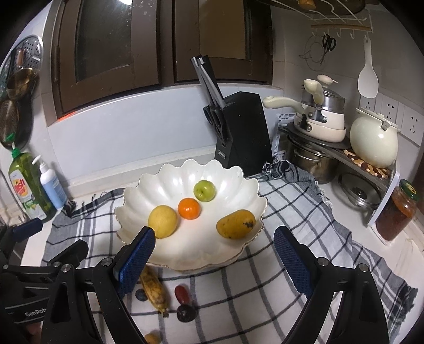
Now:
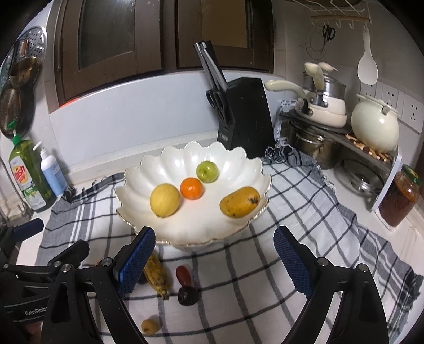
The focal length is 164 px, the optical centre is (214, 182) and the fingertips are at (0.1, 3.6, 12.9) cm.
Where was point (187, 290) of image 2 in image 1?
[186, 309]
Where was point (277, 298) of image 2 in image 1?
[270, 316]
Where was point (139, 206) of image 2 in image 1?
[138, 226]
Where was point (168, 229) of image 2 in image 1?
[166, 250]
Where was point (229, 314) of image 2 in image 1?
[225, 330]
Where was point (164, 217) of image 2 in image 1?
[163, 238]
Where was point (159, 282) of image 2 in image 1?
[159, 301]
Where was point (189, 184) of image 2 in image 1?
[187, 205]
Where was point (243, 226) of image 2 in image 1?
[237, 251]
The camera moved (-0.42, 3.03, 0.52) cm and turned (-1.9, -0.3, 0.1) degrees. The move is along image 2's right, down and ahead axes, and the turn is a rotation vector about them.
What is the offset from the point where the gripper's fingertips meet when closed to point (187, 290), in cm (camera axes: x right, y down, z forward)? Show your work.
Same point in image 1: (186, 309)
Lens distortion: too large to triangulate
Depth: about 17.1 cm
Right of the camera: about -3.3 cm
Down from the camera: about 13.6 cm
From the fingertips = (right, down, depth) - fingertips = (-3.3, 13.6, 17.1) - (0.1, 3.6, 12.9) = (-3.4, 10.0, 4.2) cm
Would the fingertips close on that exact spot? no
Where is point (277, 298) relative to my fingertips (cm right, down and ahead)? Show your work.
Same point in image 1: (270, 316)
Lens distortion: too large to triangulate
Depth: about 16.9 cm
Right of the camera: about 8.7 cm
Down from the camera: about 16.0 cm
From the fingertips = (right, down, depth) - fingertips = (8.7, 16.0, 16.9) - (0.1, 3.6, 12.9) = (8.6, 12.4, 4.0) cm
Would the fingertips close on that exact spot? no
